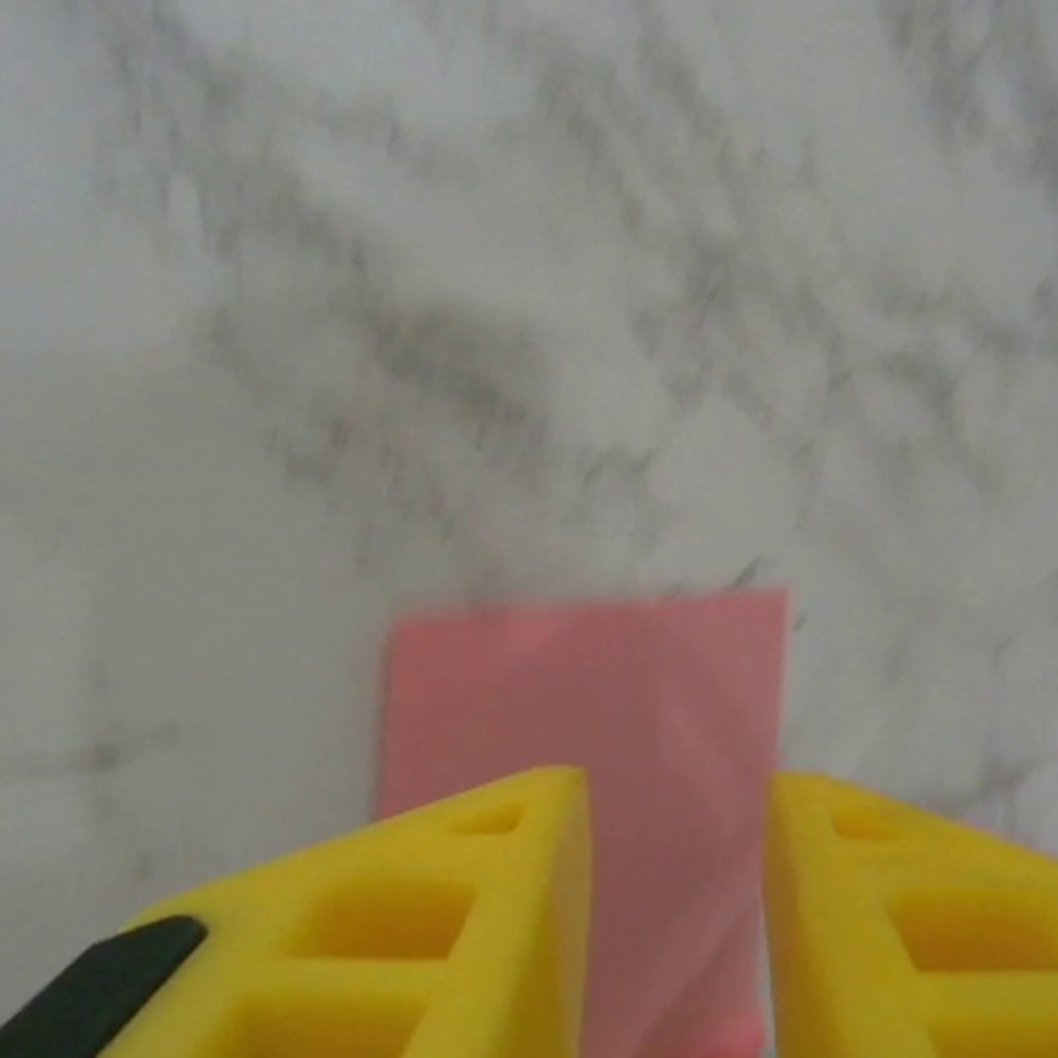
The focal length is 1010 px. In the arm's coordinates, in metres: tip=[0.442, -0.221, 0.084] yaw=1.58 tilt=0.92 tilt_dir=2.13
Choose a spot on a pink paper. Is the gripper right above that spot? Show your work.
Pink paper: pixel (652, 693)
Spot straight below the gripper: (311, 684)
Error right in the picture ≈ 0.068 m
Error up in the picture ≈ -0.015 m
Picture right, in the arm's axes = (cos(yaw), sin(yaw)) = (cos(1.58), sin(1.58)) = (-0.009, 1.000)
Picture up, in the arm's axes = (-sin(yaw), cos(yaw)) = (-1.000, -0.009)
Move = error right × picture right + error up × picture up = 0.068 × (-0.009, 1.000) + (-0.015) × (-1.000, -0.009) = (0.014, 0.068) m
Target = tip + move = (0.442, -0.221) + (0.014, 0.068) = (0.456, -0.153) m
Distance to move = √(0.014² + 0.068²) = 0.069 m
Lined up (within 0.02 m)? 0.069 ≥ 0.02, so no
